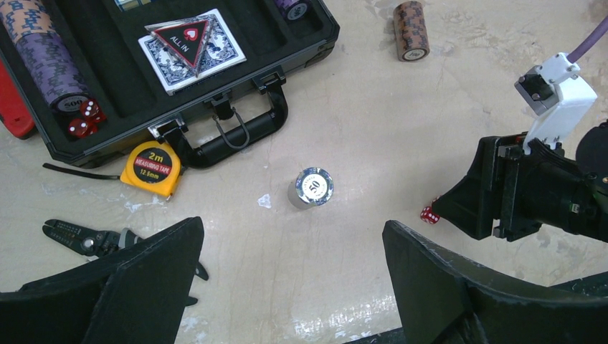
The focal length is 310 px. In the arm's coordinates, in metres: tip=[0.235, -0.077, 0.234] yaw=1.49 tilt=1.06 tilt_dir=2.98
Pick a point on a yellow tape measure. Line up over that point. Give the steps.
Yellow tape measure: pixel (153, 168)
Where the gripper would land: (270, 233)
Offset right in the picture ≈ -0.132 m
Offset up in the picture ≈ 0.067 m
Picture right, in the arm's axes = (cos(yaw), sin(yaw)) = (cos(1.49), sin(1.49)) = (0.081, 0.997)
Picture up, in the arm's axes = (-sin(yaw), cos(yaw)) = (-0.997, 0.081)
Move = offset right × picture right + offset up × picture up = -0.132 × (0.081, 0.997) + 0.067 × (-0.997, 0.081) = (-0.077, -0.126) m
New position = tip + move = (0.235, -0.077) + (-0.077, -0.126) = (0.158, -0.203) m
Length of the move = √((-0.077)² + (-0.126)²) = 0.148 m
Lined up before the move (within 0.02 m)? 0.148 ≥ 0.02, so no
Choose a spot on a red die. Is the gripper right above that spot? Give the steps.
Red die: pixel (81, 129)
Where the gripper would land: (270, 233)
Offset right in the picture ≈ -0.195 m
Offset up in the picture ≈ 0.098 m
Picture right, in the arm's axes = (cos(yaw), sin(yaw)) = (cos(1.49), sin(1.49)) = (0.081, 0.997)
Picture up, in the arm's axes = (-sin(yaw), cos(yaw)) = (-0.997, 0.081)
Move = offset right × picture right + offset up × picture up = -0.195 × (0.081, 0.997) + 0.098 × (-0.997, 0.081) = (-0.114, -0.186) m
New position = tip + move = (0.235, -0.077) + (-0.114, -0.186) = (0.121, -0.263) m
Length of the move = √((-0.114)² + (-0.186)²) = 0.218 m
Lined up (within 0.02 m)? 0.218 ≥ 0.02, so no
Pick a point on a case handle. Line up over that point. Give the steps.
Case handle: pixel (199, 158)
Where the gripper would land: (270, 233)
Offset right in the picture ≈ -0.084 m
Offset up in the picture ≈ 0.081 m
Picture right, in the arm's axes = (cos(yaw), sin(yaw)) = (cos(1.49), sin(1.49)) = (0.081, 0.997)
Picture up, in the arm's axes = (-sin(yaw), cos(yaw)) = (-0.997, 0.081)
Move = offset right × picture right + offset up × picture up = -0.084 × (0.081, 0.997) + 0.081 × (-0.997, 0.081) = (-0.088, -0.077) m
New position = tip + move = (0.235, -0.077) + (-0.088, -0.077) = (0.147, -0.154) m
Length of the move = √((-0.088)² + (-0.077)²) = 0.117 m
Lined up before the move (within 0.02 m)? 0.117 ≥ 0.02, so no
